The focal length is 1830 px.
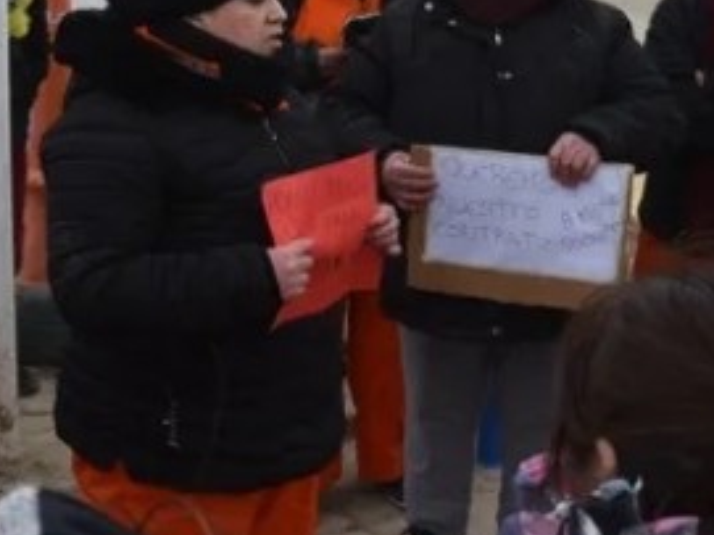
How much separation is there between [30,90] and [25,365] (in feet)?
2.82

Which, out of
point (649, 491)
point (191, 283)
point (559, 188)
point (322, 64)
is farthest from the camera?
point (322, 64)

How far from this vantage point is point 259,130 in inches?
132

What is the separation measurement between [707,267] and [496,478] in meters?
3.58

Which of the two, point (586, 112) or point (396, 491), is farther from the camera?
point (396, 491)

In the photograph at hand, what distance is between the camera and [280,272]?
10.6ft

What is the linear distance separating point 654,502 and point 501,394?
2755 millimetres

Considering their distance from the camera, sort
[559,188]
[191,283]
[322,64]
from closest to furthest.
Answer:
[191,283] → [559,188] → [322,64]

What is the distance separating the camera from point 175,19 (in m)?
3.21

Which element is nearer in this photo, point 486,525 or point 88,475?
point 88,475

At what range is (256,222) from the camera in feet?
10.9

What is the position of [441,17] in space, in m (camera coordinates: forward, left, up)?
(4.19, -0.19, 0.57)

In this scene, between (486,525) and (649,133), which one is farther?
(486,525)

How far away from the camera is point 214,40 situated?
322 cm

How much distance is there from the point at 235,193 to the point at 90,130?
278mm

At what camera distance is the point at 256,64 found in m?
3.25

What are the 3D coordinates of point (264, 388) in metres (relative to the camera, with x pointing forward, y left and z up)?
(3.44, 0.17, -0.23)

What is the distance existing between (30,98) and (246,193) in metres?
2.30

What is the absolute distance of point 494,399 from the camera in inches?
191

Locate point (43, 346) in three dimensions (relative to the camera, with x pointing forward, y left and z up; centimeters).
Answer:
(570, 96, -24)

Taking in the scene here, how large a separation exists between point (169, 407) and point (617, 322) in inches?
72.4

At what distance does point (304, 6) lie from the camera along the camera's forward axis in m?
5.10

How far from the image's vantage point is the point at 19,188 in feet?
20.0
